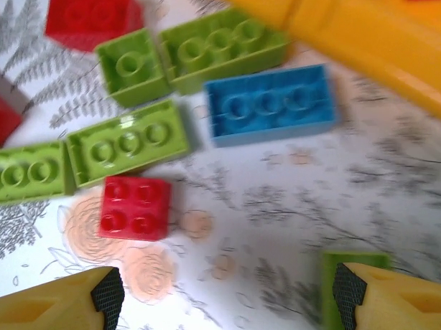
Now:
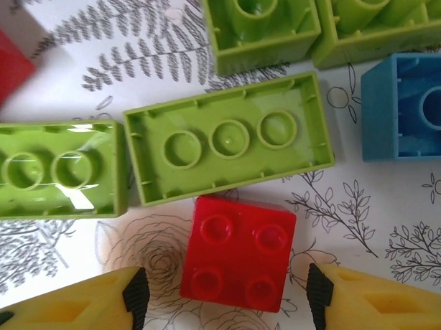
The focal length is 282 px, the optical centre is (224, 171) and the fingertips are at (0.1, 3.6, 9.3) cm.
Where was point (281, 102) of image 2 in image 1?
[157, 118]
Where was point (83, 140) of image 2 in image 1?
[46, 154]
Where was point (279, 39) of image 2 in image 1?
[142, 83]
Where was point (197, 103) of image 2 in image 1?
[108, 125]
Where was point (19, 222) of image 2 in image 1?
[12, 210]
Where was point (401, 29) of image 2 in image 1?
[207, 68]
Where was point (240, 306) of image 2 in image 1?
[134, 237]
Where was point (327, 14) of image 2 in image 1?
[167, 66]
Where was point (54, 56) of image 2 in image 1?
[34, 111]
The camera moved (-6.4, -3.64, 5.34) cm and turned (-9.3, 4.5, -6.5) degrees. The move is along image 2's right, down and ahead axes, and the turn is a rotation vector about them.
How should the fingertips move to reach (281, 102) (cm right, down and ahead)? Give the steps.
Same point in image 1: (157, 118)
Lens distortion: small
Corrected for the turn = (157, 118) rotated by (9.3, -4.5, 6.5) degrees = (139, 58)
Shift in x = 139 - 281 = -142 px
Pixels from centre = 139 - 224 = -85 px
Depth = (focal length * move right - pixels from centre * move ahead) / shift = (282 * (-6.4) - (-85) * 5.34) / (-142) = (-1804.8 - (-453.9)) / (-142) = -1350.9 / (-142) = 9.5 cm
Right of the camera = (x - centre x) * depth / focal length = (281 - 224) * 9.5 / 282 = 1.9 cm
Down from the camera = (y - centre y) * depth / focal length = (102 - 171) * 9.5 / 282 = -2.3 cm
From the fingertips = (right, down, depth) - fingertips = (1.9, -2.3, 9.5) - (0.1, 3.6, 9.3) = (1.8, -5.9, 0.2) cm
Between the fingers? no
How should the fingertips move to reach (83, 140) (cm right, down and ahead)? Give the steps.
Same point in image 1: (46, 154)
Lens distortion: small
Corrected for the turn = (46, 154) rotated by (9.3, -4.5, 6.5) degrees = (13, 82)
Shift in x = 13 - 83 = -70 px
Pixels from centre = 13 - 224 = -211 px
Depth = (focal length * move right - pixels from centre * move ahead) / shift = (282 * (-6.4) - (-211) * 5.34) / (-70) = (-1804.8 - (-1126.74)) / (-70) = -678.06 / (-70) = 9.7 cm
Right of the camera = (x - centre x) * depth / focal length = (83 - 224) * 9.7 / 282 = -4.8 cm
Down from the camera = (y - centre y) * depth / focal length = (140 - 171) * 9.7 / 282 = -1.1 cm
From the fingertips = (right, down, depth) - fingertips = (-4.8, -1.1, 9.7) - (0.1, 3.6, 9.3) = (-4.9, -4.7, 0.4) cm
Between the fingers? no
